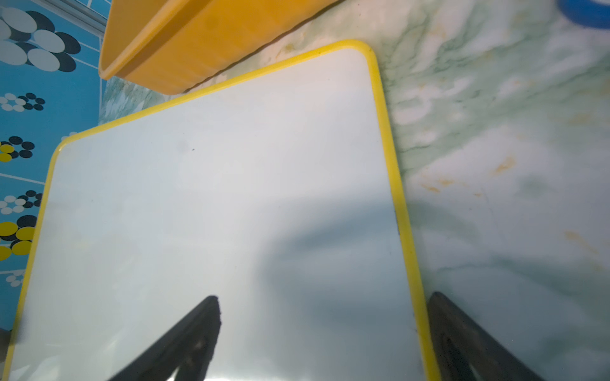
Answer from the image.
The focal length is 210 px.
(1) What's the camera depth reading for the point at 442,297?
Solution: 3 inches.
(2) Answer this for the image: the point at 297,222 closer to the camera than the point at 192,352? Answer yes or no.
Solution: No.
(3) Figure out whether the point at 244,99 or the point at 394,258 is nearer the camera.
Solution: The point at 394,258.
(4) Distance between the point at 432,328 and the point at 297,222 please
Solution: 3 inches.
